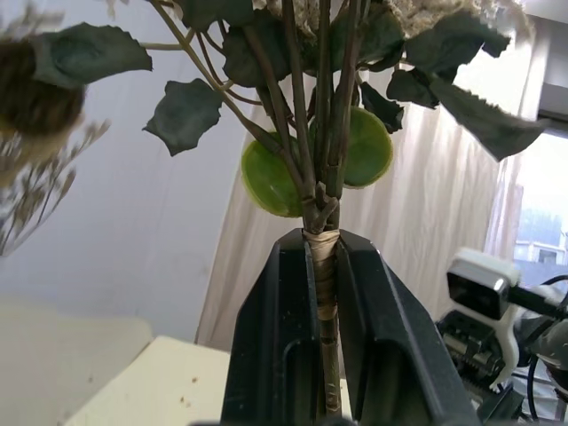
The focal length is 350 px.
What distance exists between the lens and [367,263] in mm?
80

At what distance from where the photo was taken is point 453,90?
0.327 feet

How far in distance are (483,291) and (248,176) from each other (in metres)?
0.213

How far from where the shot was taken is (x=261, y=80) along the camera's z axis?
0.096 m

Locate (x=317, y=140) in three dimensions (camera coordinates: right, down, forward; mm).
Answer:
(9, -19, 93)

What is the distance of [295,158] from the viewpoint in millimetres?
94

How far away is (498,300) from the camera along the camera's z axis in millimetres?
236

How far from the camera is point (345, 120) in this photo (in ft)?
0.300

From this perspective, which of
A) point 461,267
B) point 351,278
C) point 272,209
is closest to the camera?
point 351,278

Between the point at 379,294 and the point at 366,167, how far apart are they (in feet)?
0.144

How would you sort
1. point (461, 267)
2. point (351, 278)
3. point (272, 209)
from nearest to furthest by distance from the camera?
point (351, 278)
point (272, 209)
point (461, 267)

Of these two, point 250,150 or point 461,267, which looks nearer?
point 250,150

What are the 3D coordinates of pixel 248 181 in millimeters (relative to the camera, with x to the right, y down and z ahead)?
(-10, -10, 102)

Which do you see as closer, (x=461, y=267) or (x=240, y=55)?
(x=240, y=55)

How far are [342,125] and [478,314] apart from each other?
0.236 metres

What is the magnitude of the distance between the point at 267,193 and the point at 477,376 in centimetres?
25.7

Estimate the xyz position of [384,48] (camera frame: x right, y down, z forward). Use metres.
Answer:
(0.026, -0.044, 0.092)

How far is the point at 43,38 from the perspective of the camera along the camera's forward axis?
0.093 metres

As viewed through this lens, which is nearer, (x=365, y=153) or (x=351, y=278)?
(x=351, y=278)

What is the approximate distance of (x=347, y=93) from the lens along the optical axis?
0.297 feet

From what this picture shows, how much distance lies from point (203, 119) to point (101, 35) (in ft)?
0.118

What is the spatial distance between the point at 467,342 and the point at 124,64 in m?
0.280

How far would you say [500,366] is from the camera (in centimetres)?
26.3
